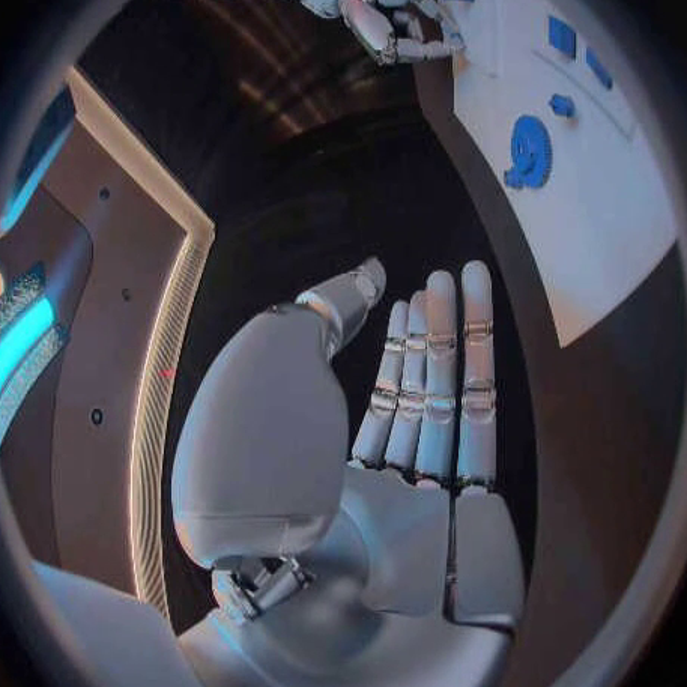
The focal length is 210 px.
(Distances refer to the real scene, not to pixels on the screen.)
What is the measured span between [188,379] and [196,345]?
0.161m

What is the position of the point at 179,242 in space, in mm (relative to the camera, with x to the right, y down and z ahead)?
(-1121, -562, 1060)

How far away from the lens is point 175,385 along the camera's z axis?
0.956 meters

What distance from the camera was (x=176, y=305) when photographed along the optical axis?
1.018m

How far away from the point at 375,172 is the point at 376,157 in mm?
105

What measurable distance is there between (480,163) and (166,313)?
59.23 inches

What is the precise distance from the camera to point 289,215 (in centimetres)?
93.5

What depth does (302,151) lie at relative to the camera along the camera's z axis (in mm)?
1063

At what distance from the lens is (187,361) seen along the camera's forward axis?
963mm

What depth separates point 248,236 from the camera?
1037mm

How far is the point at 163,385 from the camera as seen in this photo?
2.902 feet

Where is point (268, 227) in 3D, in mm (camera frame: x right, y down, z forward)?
(-401, -499, 981)

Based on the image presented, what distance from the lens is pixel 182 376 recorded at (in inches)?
37.15

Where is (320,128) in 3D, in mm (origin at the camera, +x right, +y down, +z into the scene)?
(-132, -1052, 976)

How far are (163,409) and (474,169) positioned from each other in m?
1.492

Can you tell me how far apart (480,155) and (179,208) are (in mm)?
1571

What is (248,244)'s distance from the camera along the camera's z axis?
1.014 m

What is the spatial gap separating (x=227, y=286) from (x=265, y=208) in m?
0.437
